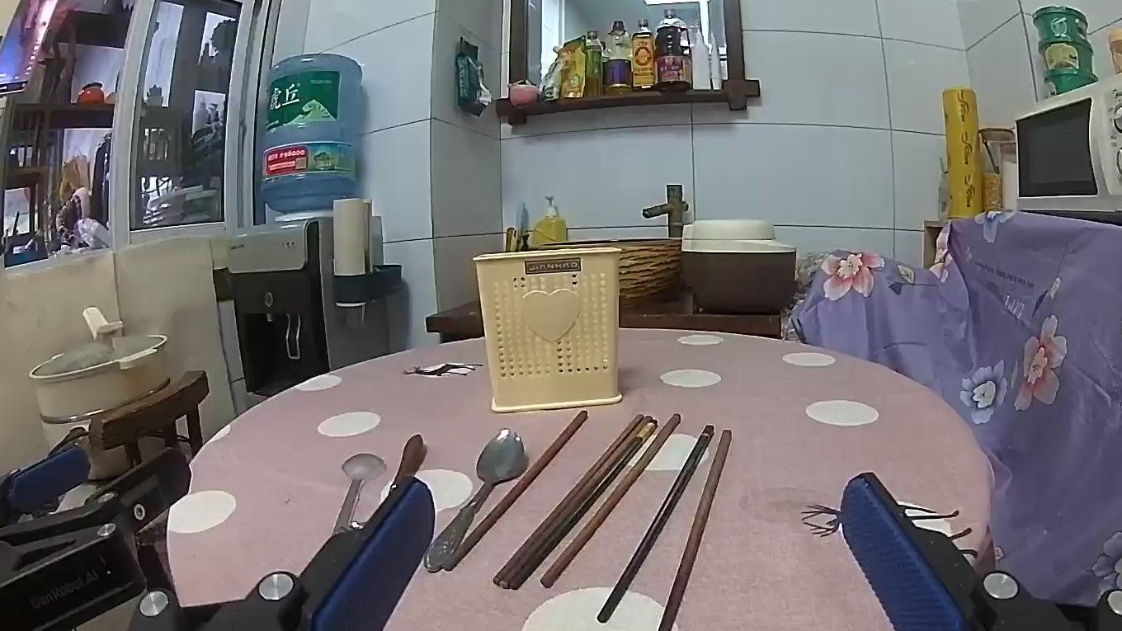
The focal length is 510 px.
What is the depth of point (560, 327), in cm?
47.9
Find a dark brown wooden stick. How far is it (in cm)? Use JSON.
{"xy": [628, 481], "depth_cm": 33.8}
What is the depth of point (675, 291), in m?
1.17
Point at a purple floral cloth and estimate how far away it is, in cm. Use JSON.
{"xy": [1072, 310], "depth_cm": 56.1}
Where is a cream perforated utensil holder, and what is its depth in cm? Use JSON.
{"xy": [550, 306], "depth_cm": 47.2}
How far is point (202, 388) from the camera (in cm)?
54.5
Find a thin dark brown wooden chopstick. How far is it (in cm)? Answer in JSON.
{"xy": [724, 440], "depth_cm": 39.7}
